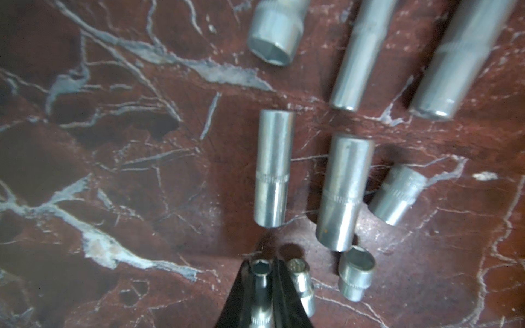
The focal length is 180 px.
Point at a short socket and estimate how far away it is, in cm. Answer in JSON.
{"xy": [403, 185], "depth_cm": 7.9}
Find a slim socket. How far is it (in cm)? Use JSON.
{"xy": [350, 148], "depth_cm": 7.2}
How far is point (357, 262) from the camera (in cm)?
9.0
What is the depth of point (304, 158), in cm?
8.8
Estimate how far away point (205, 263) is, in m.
0.105
